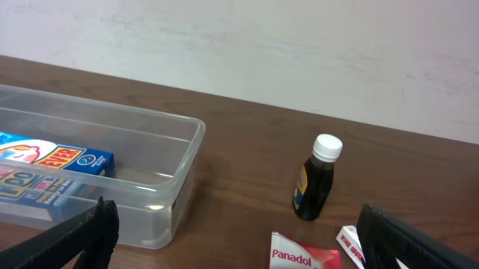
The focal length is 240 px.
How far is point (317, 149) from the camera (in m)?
0.277
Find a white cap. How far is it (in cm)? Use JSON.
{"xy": [328, 145], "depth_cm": 27.0}
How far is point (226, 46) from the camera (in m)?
0.552
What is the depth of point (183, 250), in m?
0.264
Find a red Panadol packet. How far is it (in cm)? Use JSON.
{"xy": [293, 255], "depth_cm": 23.6}
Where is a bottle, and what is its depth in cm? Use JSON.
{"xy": [315, 180], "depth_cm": 28.7}
